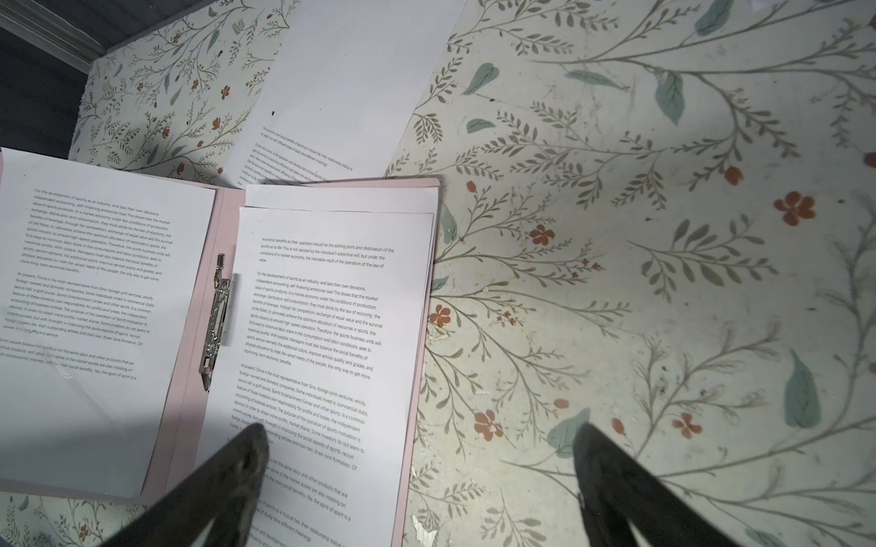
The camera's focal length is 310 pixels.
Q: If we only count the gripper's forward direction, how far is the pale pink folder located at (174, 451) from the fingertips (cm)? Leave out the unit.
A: 13.5
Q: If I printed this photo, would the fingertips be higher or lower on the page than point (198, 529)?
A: Higher
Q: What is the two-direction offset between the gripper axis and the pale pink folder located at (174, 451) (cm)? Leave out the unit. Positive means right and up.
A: (-24.3, -20.2)
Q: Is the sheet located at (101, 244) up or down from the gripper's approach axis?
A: down
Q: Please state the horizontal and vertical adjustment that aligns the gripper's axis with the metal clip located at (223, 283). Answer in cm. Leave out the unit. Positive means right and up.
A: (-19.9, -6.8)
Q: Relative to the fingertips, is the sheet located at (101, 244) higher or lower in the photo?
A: Higher
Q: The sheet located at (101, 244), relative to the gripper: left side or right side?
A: left
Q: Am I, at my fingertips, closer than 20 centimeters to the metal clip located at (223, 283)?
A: No
